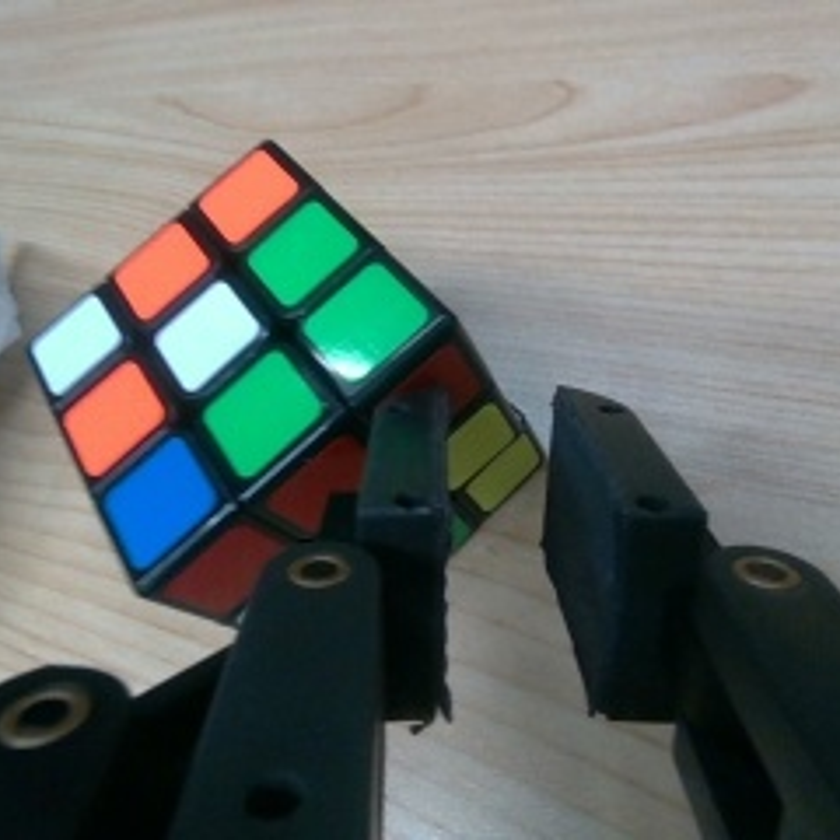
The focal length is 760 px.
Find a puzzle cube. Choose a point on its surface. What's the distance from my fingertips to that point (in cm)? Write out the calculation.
Where the fingertips would meet: pixel (482, 464), depth ≈ 11.2 cm
Puzzle cube: pixel (218, 365), depth ≈ 9.7 cm
Ahead = object depth - fingertip depth = 9.7 - 11.2 = -1.5 cm
Right of the fingertips ≈ -3.5 cm
Down from the fingertips ≈ -1.3 cm
Distance = √(ahead² + right² + down²) = √((-1.5)² + (-3.5)² + (-1.3)²) = 4.0 cm
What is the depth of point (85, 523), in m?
0.181
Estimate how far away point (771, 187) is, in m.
0.155
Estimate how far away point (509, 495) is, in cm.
14.0
